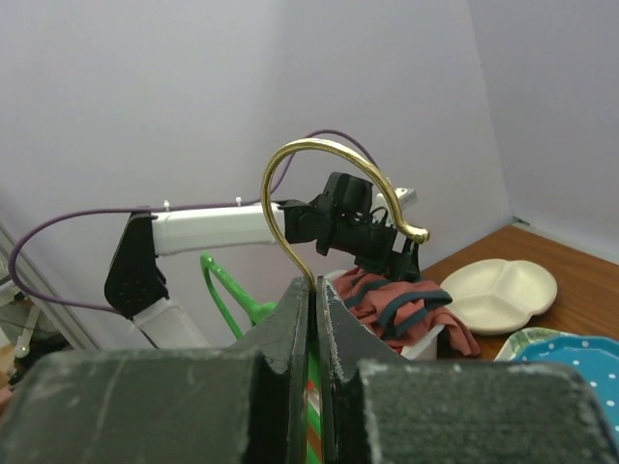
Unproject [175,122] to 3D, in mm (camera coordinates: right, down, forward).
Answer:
(-271, -221, 725)

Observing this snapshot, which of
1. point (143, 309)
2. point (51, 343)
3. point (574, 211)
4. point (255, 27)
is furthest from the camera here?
point (51, 343)

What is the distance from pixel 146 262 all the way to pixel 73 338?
0.456m

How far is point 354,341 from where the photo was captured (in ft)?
0.272

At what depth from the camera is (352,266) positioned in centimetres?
92.4

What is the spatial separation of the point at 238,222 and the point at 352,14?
20.30 inches

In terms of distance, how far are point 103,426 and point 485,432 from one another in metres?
0.030

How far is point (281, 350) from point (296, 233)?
18.87 inches

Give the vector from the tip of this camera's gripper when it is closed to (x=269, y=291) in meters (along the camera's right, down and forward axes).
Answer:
(-0.110, 0.107, 0.736)

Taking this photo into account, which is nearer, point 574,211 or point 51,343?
point 574,211

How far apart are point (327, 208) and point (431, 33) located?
0.508 m

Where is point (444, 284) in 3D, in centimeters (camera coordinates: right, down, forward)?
(26.7, 9.9, 79.8)

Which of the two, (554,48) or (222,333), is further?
(222,333)

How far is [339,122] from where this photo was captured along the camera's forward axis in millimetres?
809

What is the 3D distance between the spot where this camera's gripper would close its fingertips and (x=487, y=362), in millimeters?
117

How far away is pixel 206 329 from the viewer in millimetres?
872

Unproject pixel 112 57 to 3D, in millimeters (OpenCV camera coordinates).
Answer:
(-363, -321, 668)

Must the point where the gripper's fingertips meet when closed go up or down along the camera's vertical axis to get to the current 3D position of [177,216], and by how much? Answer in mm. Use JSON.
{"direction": "up", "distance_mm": 46}

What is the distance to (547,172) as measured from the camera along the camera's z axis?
0.815 meters

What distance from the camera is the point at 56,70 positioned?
653mm

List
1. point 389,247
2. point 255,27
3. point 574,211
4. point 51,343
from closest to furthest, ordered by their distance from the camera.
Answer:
point 389,247
point 255,27
point 574,211
point 51,343

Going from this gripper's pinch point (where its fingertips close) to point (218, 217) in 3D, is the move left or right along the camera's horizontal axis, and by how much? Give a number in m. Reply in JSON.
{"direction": "left", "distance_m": 0.130}

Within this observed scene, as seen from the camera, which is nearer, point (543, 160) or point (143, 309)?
point (143, 309)

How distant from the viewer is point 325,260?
35.41 inches

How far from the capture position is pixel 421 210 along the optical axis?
0.929m

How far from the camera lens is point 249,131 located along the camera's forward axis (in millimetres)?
767

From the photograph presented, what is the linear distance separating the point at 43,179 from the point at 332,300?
0.785 meters
